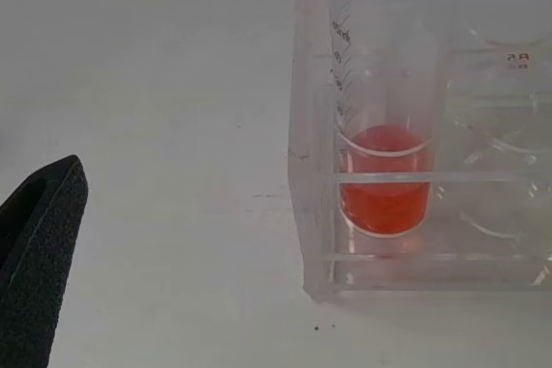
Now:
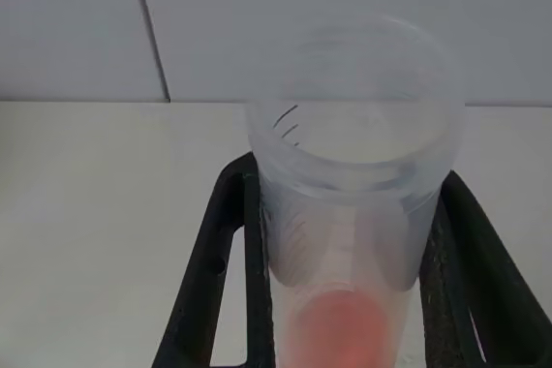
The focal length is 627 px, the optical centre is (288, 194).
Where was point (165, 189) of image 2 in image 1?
out of view
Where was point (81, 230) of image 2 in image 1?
[70, 6]
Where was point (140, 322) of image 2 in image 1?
[138, 85]
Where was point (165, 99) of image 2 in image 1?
out of view
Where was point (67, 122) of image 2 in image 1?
out of view
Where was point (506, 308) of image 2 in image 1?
on the gripper
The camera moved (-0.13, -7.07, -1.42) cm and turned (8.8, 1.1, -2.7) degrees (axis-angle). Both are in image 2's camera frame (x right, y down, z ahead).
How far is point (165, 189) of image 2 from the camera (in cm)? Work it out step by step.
In image 1: out of view, so can't triangulate
Depth: about 35.8 cm
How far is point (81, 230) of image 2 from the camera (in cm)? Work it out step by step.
In image 1: (70, 6)
Lens distortion: small
Corrected for the turn = (70, 6) rotated by (-8.8, -1.1, 2.7) degrees = (71, 96)
Shift in y = 96 - 230 = -134 px
Pixels from centre = 96 - 194 = -98 px
Depth = (focal length * move down - pixels from centre * move ahead) / shift = (627 * (-7.07) - (-98) * (-1.42)) / (-134) = (-4432.89 - 139.16) / (-134) = -4572.05 / (-134) = 34.1 cm
